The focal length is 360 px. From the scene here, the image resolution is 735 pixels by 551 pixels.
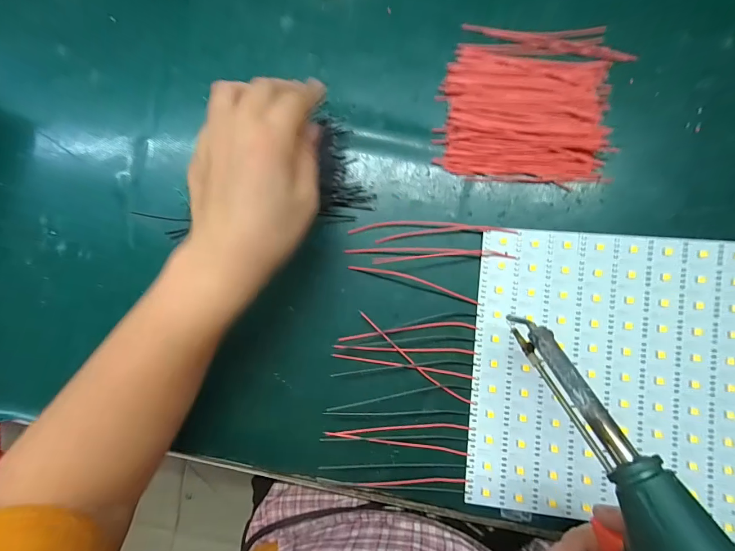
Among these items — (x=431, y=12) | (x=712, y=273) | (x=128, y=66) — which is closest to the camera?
(x=712, y=273)

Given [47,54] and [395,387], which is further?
[47,54]

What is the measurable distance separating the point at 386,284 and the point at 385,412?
10.4cm

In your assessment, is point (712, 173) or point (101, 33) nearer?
point (712, 173)

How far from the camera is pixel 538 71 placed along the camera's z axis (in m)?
0.289

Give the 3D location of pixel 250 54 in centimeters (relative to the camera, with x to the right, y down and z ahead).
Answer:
(-10.5, -19.9, 32.4)

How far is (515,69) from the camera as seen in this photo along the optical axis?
0.291 m

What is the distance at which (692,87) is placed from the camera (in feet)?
0.923

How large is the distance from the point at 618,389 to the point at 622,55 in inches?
10.16

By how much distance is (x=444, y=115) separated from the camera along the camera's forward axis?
0.978ft

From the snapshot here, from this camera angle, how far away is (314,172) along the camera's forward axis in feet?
0.810

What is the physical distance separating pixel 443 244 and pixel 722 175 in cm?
21.3

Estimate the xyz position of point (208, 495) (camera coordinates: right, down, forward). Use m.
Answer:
(-0.511, 0.708, 1.160)

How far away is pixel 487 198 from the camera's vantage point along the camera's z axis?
294 mm

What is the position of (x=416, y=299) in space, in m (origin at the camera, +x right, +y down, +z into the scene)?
(0.040, 0.020, 0.294)

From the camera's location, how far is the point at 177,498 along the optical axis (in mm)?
1138

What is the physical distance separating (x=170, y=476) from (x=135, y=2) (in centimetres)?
126.2

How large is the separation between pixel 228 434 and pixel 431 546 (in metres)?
0.171

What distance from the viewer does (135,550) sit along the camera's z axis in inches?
42.25

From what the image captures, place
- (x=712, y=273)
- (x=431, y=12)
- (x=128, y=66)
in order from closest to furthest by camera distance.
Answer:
(x=712, y=273) < (x=431, y=12) < (x=128, y=66)

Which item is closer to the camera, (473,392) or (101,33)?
(473,392)

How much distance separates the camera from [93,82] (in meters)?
0.343

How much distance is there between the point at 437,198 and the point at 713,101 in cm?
22.1
